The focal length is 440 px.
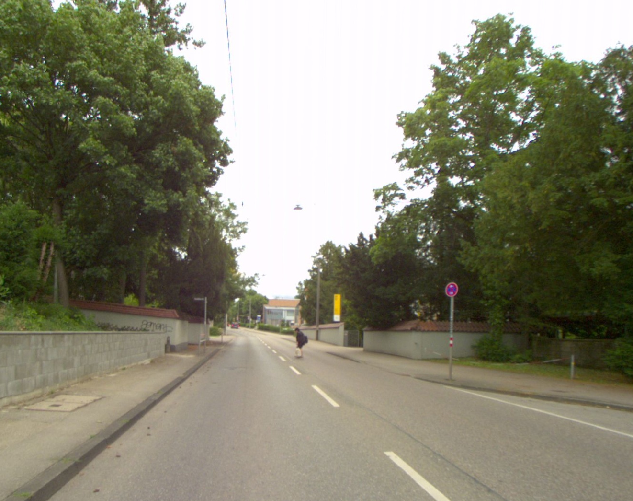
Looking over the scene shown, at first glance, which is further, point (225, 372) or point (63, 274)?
point (63, 274)

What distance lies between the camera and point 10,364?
6200mm

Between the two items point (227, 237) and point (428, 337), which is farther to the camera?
point (227, 237)

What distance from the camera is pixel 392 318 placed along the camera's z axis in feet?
84.6

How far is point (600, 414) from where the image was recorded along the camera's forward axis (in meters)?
9.90

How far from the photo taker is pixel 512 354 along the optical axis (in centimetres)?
2201

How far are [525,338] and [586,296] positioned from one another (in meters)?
8.32

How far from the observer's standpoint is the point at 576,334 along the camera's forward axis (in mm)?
25580

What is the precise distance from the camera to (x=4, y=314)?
9.59 meters

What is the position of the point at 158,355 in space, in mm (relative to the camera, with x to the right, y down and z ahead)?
(-7029, 4550, 17905)

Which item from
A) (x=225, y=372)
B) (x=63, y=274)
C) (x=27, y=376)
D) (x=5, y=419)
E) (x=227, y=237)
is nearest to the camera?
(x=5, y=419)

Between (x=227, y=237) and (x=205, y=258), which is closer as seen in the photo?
(x=205, y=258)

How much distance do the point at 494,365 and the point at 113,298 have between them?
20404mm

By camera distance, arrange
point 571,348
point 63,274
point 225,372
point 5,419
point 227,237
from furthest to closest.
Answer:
point 227,237 → point 571,348 → point 63,274 → point 225,372 → point 5,419

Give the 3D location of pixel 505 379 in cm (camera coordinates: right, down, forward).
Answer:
(613, 439, 1517)

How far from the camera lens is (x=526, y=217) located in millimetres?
14793

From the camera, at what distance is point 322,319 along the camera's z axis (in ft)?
189

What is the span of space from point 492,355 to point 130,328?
1813cm

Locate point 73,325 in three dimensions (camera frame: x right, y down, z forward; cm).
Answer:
(-851, 252, 1388)

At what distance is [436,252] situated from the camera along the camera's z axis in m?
28.4

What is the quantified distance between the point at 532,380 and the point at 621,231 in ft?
16.6

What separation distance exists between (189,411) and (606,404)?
31.0ft

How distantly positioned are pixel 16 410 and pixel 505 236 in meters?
13.5
